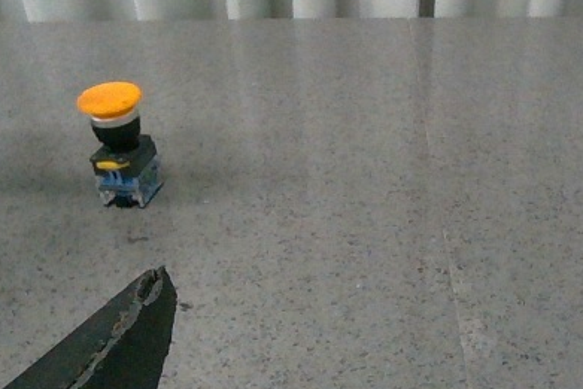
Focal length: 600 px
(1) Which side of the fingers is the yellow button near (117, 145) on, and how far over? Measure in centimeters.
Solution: Left 15.2 cm.
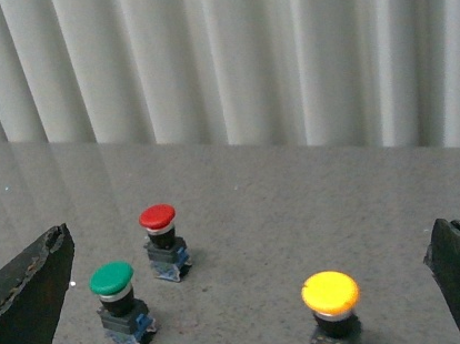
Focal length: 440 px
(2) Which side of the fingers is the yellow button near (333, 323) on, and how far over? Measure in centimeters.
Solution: Right 8.4 cm.
